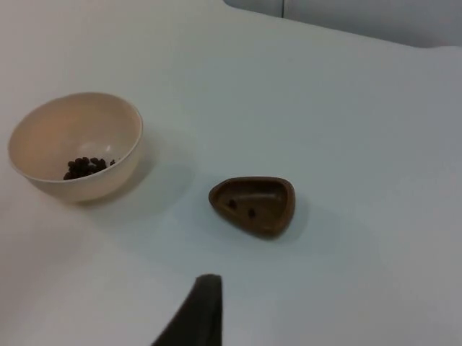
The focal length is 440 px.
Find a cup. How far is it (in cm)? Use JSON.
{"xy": [253, 203], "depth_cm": 48.5}
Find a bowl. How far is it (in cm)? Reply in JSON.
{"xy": [76, 133], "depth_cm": 54.9}
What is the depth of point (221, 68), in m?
0.67
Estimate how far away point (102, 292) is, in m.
0.43
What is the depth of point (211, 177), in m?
0.52
